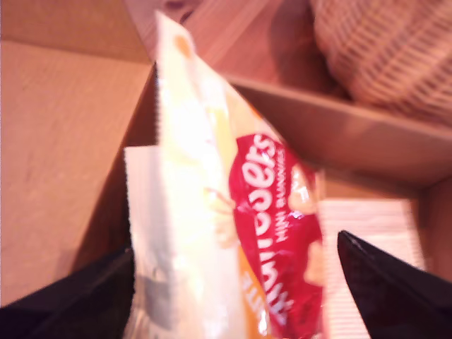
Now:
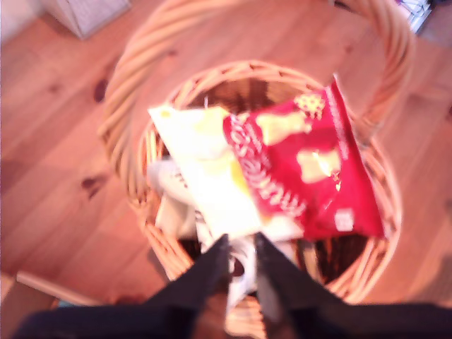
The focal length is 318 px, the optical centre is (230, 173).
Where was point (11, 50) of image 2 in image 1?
out of view
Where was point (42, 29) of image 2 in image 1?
out of view
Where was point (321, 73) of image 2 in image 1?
out of view
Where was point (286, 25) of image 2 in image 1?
out of view
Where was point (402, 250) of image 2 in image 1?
out of view
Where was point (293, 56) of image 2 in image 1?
out of view
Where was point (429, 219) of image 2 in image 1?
out of view
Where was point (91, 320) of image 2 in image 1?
on the gripper
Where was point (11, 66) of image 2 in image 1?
out of view
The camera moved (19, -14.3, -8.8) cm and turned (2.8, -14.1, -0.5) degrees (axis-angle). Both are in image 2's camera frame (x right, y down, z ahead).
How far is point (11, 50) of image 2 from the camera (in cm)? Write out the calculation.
Same point in image 1: out of view, so can't triangulate
Estimated depth ≈ 51.4 cm
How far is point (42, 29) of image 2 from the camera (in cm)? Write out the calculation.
Same point in image 1: out of view, so can't triangulate
Estimated depth ≈ 52.8 cm
